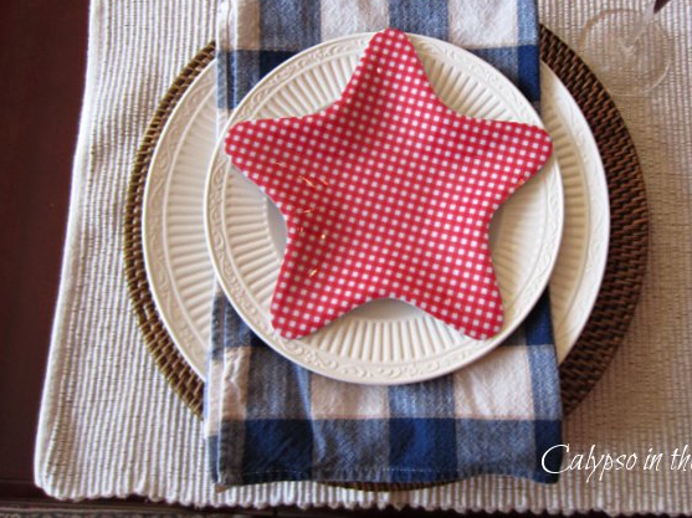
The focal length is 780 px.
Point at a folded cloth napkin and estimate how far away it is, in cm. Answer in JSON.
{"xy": [354, 415], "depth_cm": 45.2}
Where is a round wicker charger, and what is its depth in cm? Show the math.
Location: (620, 225)
Edge pixels: (124, 236), (646, 214)
Size in the image = √((646 - 124)² + (236 - 214)²) = 522 px
Actual size ≈ 33.3 cm
Depth = focal length · actual size / size in the image = 780 · 33.3 / 522 = 49.8 cm
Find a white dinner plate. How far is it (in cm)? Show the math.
Location: (191, 252)
Edge pixels: (143, 222), (605, 211)
Size in the image = √((605 - 143)² + (222 - 211)²) = 462 px
Actual size ≈ 28.3 cm
Depth = focal length · actual size / size in the image = 780 · 28.3 / 462 = 47.8 cm
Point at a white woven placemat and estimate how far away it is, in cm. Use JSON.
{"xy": [616, 419], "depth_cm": 52.5}
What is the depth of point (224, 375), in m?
0.450
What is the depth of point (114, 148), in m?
0.569
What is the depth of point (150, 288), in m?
0.473
